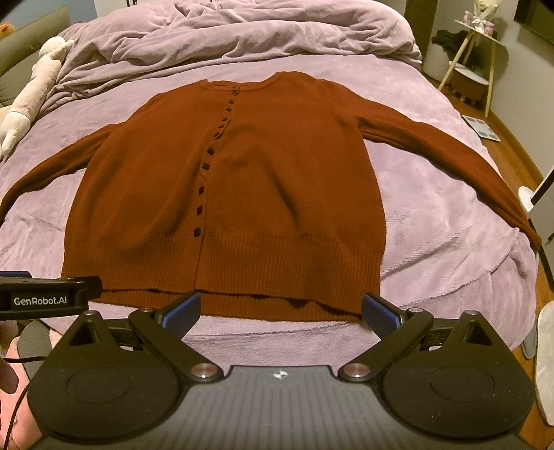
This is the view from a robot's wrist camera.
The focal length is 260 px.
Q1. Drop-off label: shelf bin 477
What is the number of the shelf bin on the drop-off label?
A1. The label says shelf bin 477.

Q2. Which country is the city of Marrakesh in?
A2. Marrakesh is in Morocco.

Q3. What's the camera depth reading for point column 118, row 230? No need to be exact.
A3. about 11 inches

Q4. Distance of the rust-brown cardigan at column 242, row 194 from the lens? No need to be exact.
A4. about 12 inches

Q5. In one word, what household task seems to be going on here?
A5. Folding

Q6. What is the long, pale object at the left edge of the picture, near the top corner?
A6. A plush toy

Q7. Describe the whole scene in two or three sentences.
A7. A rust-brown long-sleeved garment with a row of buttons is spread out flat on a bed with a pale pinkish-mauve cover. A black gripper reaches in from the bottom of the view, and a bunched-up blanket lies along the far side of the bed. Wooden flooring and a small stand with light wooden legs can be seen on the right.

